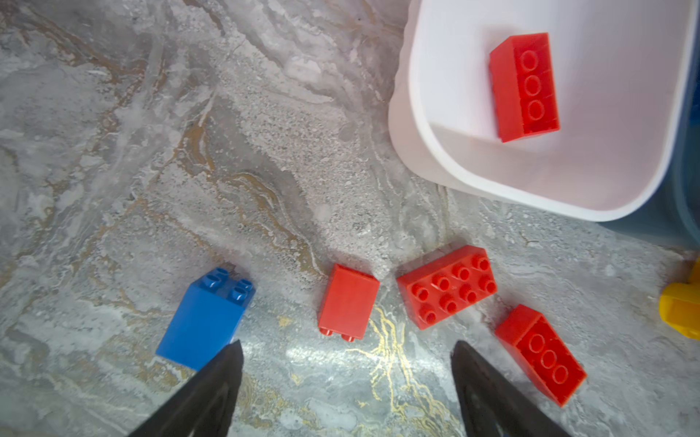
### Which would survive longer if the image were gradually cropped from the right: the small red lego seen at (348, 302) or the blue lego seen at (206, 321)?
the blue lego

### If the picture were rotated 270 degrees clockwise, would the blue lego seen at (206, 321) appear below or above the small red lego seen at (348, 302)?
below

